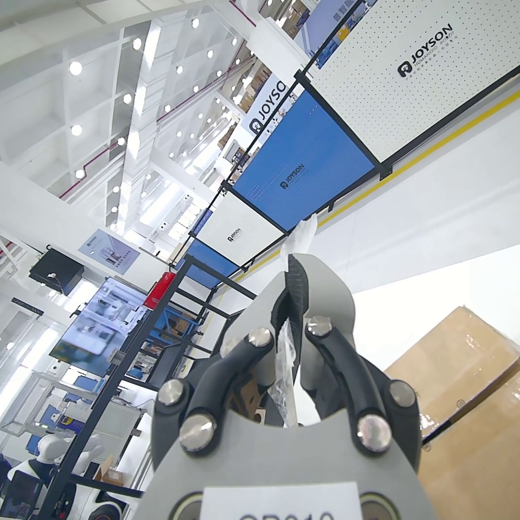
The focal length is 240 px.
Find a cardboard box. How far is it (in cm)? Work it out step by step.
Pixel: (462, 356)
Edges: (423, 336), (476, 397)
Size in pixels = √((476 − 423)² + (397 − 336)²) = 81 px
Real size ≈ 10.1 cm
Depth = focal length × real size ÷ size in pixels = 240 × 10.1 ÷ 81 = 29.9 cm
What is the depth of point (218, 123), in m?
5.04
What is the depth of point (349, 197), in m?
2.47
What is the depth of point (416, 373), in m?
0.33
